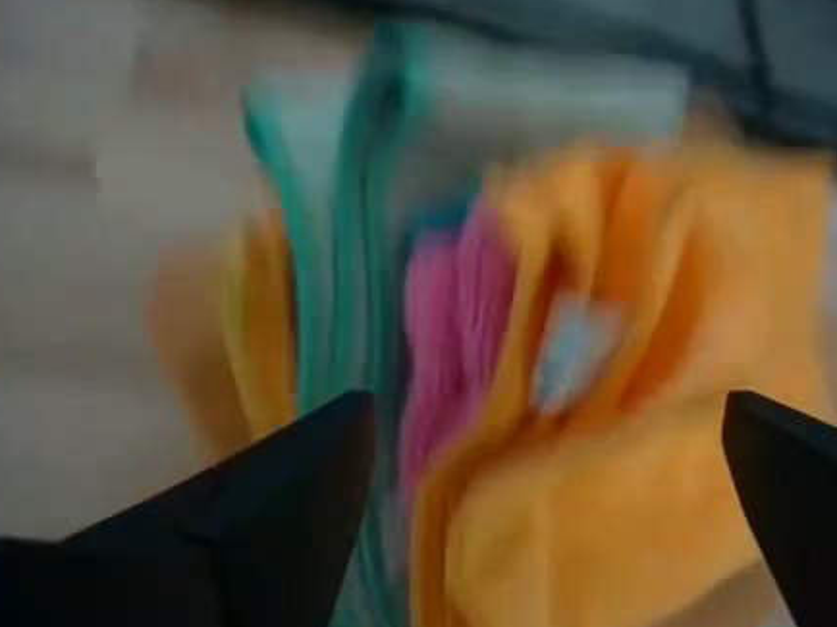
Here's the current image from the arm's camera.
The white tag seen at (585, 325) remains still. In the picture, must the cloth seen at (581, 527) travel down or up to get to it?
up

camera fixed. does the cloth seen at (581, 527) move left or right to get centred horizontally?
left

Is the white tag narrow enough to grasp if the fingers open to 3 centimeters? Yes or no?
yes

